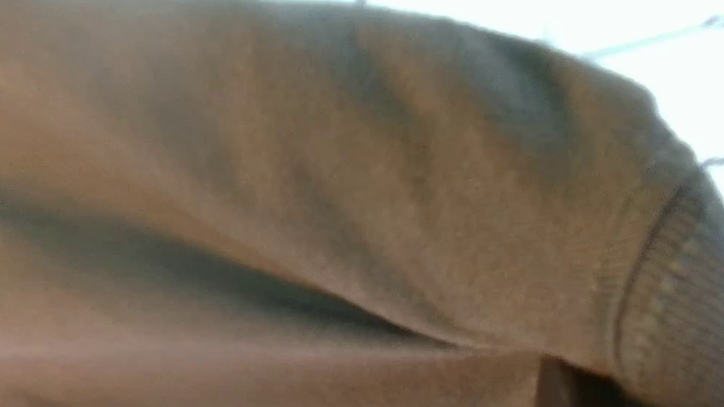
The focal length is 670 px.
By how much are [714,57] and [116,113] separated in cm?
15.5

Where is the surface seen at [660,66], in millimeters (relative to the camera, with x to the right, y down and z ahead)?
(81, -37, 184)

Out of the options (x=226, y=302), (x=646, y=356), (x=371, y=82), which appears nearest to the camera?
(x=646, y=356)

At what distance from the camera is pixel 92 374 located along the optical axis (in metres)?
0.19

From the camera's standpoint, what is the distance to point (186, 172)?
0.483 ft

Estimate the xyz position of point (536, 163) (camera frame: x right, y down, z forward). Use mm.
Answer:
(26, -6, 102)

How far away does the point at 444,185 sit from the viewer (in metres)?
0.11

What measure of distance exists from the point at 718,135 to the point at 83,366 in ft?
0.63

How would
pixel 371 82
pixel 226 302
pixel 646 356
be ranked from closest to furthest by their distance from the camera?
pixel 646 356 < pixel 371 82 < pixel 226 302

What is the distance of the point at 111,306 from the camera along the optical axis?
6.58 inches

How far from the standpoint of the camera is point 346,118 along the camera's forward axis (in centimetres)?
12.7

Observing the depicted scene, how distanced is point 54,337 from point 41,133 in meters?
0.05

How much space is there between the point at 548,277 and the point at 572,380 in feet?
0.05

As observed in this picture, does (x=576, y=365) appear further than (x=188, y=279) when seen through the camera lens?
No

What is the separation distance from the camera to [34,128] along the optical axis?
6.50 inches

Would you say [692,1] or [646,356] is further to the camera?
[692,1]

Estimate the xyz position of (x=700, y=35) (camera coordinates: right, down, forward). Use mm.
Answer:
(90, -45, 181)

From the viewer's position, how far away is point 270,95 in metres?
0.14

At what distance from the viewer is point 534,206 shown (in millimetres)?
101

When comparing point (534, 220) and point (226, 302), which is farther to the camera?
point (226, 302)

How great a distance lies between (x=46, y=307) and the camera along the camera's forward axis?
0.17 metres

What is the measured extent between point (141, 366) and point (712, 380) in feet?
0.47
